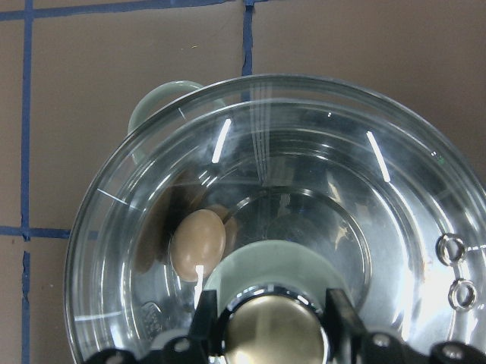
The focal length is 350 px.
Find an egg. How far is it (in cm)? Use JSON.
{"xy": [196, 249], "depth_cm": 27.4}
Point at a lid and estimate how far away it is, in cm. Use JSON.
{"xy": [314, 166], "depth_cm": 26.1}
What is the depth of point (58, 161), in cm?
37.9
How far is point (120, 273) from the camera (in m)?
0.232
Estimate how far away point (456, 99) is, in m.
0.311
